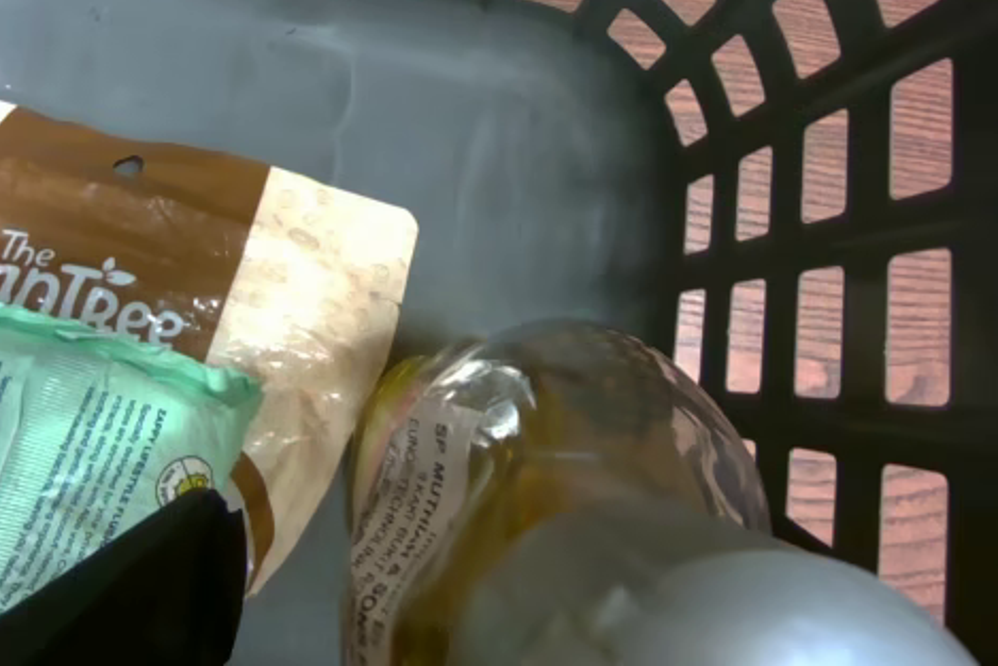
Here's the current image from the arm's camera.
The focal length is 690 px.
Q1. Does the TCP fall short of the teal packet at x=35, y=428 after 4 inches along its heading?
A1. no

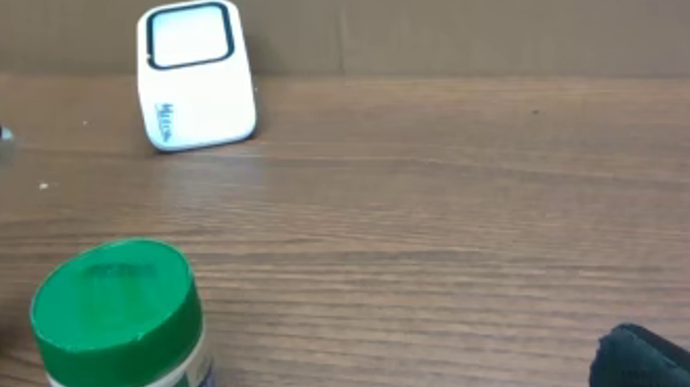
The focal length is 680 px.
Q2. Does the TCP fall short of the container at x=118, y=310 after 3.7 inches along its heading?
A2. yes

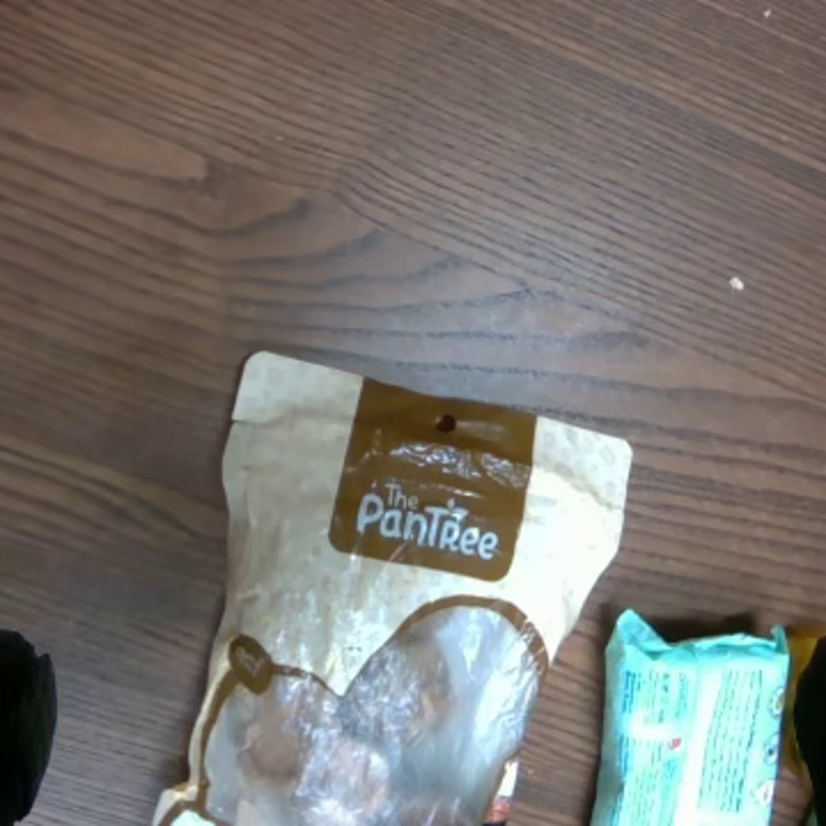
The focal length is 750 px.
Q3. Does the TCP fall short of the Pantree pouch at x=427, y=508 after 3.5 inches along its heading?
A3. yes

